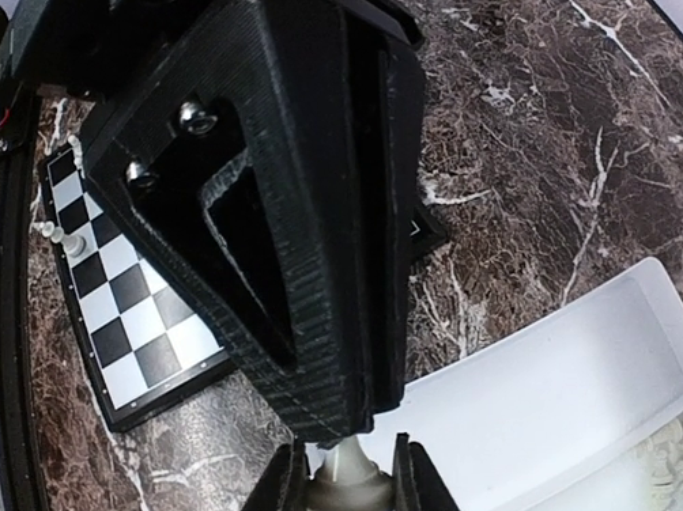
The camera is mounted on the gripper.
[request] Operator check: the white two-compartment tray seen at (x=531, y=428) left or right of TCP?
[reply] right
